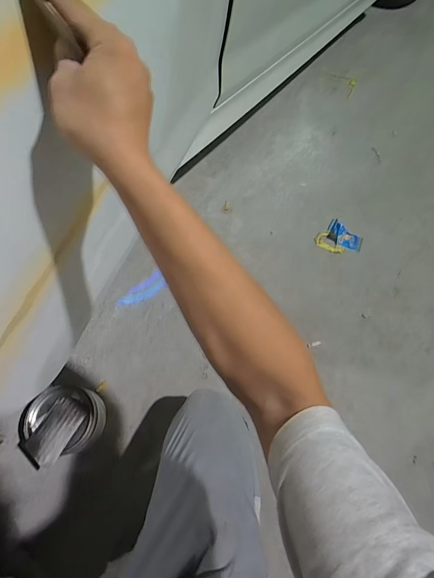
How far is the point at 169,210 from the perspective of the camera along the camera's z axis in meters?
0.25

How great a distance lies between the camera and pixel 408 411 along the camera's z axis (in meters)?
0.81

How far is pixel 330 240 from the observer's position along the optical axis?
998mm

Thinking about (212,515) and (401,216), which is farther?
(401,216)

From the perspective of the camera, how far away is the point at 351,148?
3.750 feet

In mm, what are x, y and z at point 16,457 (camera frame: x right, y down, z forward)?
(-482, 404, 738)

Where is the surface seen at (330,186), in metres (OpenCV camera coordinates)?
(0.404, -0.365, 1.093)

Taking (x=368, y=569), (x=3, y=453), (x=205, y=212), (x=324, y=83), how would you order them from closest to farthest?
(x=368, y=569) → (x=3, y=453) → (x=205, y=212) → (x=324, y=83)

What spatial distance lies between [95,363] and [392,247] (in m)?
0.99

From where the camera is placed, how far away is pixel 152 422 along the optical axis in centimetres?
77.7

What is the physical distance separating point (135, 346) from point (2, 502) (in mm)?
445

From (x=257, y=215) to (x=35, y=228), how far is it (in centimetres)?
80.7

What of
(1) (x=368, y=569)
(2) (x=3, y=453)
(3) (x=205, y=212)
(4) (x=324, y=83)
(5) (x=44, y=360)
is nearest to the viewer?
(1) (x=368, y=569)

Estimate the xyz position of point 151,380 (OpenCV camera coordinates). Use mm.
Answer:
(-177, 245, 824)

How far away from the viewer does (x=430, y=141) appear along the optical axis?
1069mm

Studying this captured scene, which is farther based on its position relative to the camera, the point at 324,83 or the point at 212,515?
the point at 324,83

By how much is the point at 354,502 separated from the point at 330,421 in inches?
2.23

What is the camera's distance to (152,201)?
9.52 inches

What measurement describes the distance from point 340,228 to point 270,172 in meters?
0.33

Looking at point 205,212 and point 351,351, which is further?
point 205,212

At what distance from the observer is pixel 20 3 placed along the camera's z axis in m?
0.24

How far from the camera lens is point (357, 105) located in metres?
1.20

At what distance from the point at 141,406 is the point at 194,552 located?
407 millimetres
